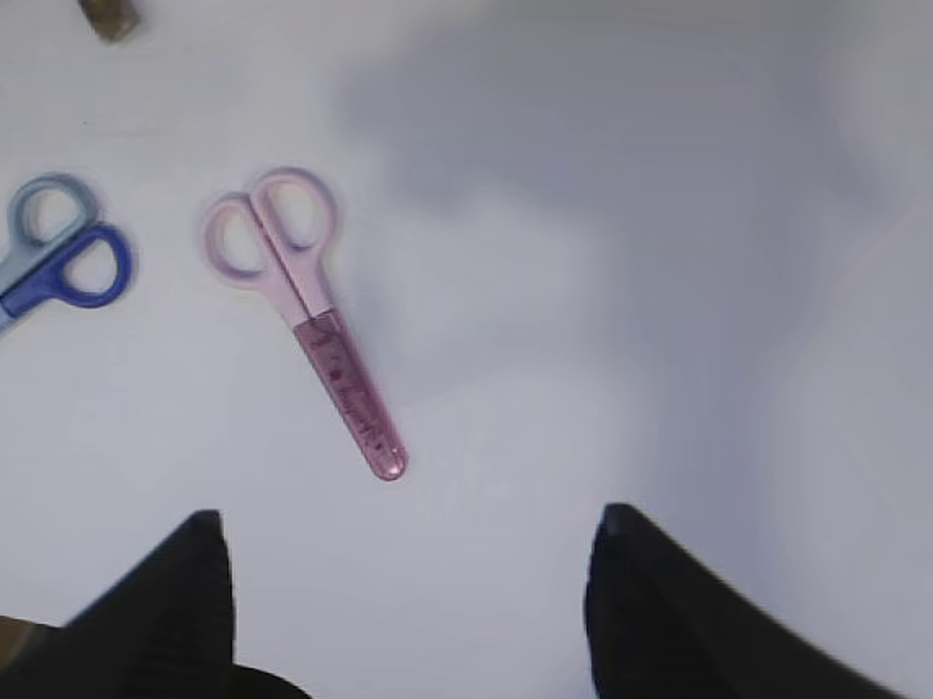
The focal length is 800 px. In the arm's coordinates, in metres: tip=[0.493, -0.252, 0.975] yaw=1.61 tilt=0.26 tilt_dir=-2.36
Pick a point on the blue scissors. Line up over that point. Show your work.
Blue scissors: pixel (30, 278)
Where the gripper would land: (484, 317)
Offset right in the picture: about -0.176 m
Offset up in the picture: about 0.011 m
Picture right, in the arm's axes = (cos(yaw), sin(yaw)) = (cos(1.61), sin(1.61)) = (-0.039, 0.999)
Picture up, in the arm's axes = (-sin(yaw), cos(yaw)) = (-0.999, -0.039)
Move = offset right * picture right + offset up * picture up = -0.176 * (-0.039, 0.999) + 0.011 * (-0.999, -0.039) = (-0.004, -0.176) m
New position = tip + move = (0.493, -0.252) + (-0.004, -0.176) = (0.489, -0.428) m
Length of the move = sqrt((-0.004)^2 + (-0.176)^2) = 0.176 m
Already lined up (within 0.02 m)? 0.176 >= 0.02, so no
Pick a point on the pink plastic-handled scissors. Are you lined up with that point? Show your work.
Pink plastic-handled scissors: pixel (291, 278)
Where the gripper would land: (484, 317)
Offset right in the picture: about -0.072 m
Offset up in the picture: about 0.014 m
Picture right, in the arm's axes = (cos(yaw), sin(yaw)) = (cos(1.61), sin(1.61)) = (-0.039, 0.999)
Picture up, in the arm's axes = (-sin(yaw), cos(yaw)) = (-0.999, -0.039)
Move = offset right * picture right + offset up * picture up = -0.072 * (-0.039, 0.999) + 0.014 * (-0.999, -0.039) = (-0.011, -0.072) m
New position = tip + move = (0.493, -0.252) + (-0.011, -0.072) = (0.482, -0.324) m
Length of the move = sqrt((-0.011)^2 + (-0.072)^2) = 0.073 m
Lined up (within 0.02 m)? 0.073 >= 0.02, so no
